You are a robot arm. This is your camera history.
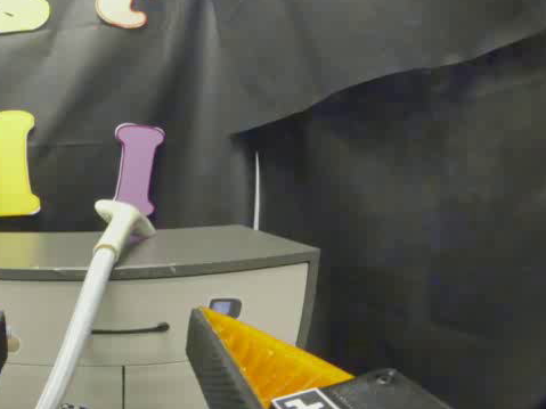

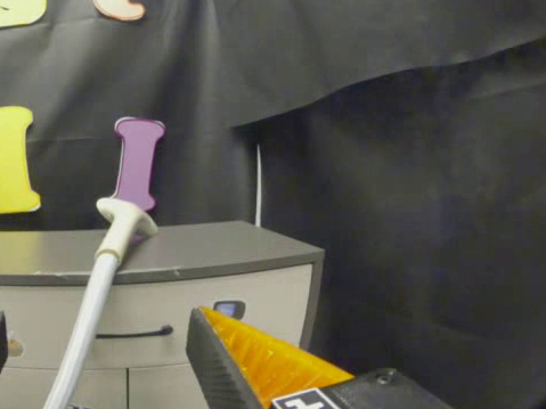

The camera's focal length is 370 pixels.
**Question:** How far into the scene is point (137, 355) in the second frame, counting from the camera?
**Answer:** 41.9 cm

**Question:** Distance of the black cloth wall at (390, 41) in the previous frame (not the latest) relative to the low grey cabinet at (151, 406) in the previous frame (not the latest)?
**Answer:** 70.6 cm

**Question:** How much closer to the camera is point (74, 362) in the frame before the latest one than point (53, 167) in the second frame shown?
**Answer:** 49.8 cm

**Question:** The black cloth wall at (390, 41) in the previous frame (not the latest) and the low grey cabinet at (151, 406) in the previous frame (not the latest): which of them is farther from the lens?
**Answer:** The black cloth wall

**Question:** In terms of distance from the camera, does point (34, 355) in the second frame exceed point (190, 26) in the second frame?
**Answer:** No

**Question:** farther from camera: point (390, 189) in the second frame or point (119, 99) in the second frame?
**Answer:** Point (119, 99) in the second frame

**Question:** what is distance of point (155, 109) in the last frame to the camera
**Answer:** 94.9 cm

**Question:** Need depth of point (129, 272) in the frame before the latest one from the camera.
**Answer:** 40.6 cm

